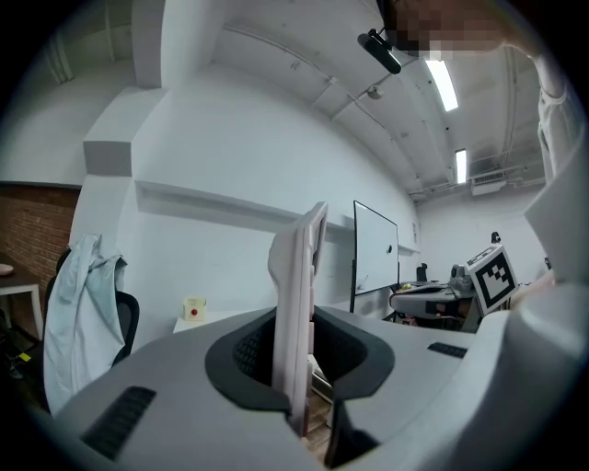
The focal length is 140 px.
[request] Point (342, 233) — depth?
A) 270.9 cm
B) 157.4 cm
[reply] B)
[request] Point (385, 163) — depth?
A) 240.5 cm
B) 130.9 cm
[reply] A)
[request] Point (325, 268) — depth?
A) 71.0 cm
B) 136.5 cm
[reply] B)
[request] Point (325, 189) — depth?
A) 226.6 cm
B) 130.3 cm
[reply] B)
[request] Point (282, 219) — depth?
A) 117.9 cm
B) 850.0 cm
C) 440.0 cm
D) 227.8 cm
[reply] A)
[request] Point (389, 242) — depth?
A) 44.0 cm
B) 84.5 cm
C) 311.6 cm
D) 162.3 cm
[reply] D)
